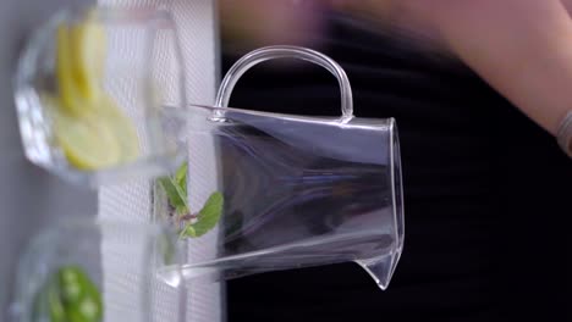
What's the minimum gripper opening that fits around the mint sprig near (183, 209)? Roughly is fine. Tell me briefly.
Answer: Maybe 4 cm.
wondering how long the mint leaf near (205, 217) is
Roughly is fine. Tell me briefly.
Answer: Approximately 4 cm.
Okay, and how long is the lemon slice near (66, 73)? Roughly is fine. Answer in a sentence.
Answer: It's 5 cm long.
